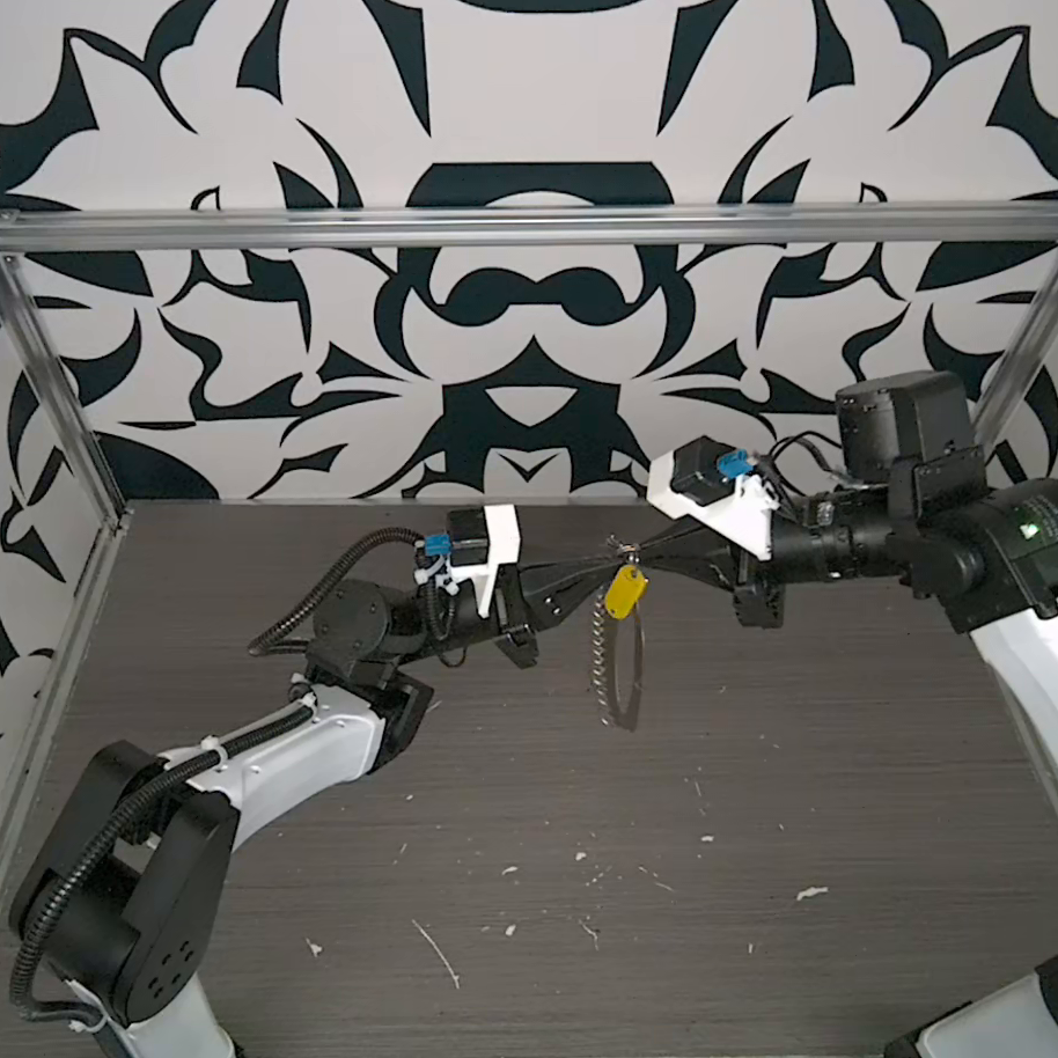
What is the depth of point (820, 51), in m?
0.83
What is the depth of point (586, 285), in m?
1.02
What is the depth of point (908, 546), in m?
0.48
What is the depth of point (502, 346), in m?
1.09
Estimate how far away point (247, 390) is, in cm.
113.3
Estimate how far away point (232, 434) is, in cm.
117.4
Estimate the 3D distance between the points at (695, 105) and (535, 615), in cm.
56.4
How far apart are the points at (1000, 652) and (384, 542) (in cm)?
36.4
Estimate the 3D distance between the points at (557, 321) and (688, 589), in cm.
54.3
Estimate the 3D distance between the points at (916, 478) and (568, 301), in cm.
63.5
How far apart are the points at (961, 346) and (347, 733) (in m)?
0.93
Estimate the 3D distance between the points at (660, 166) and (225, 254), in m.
0.49
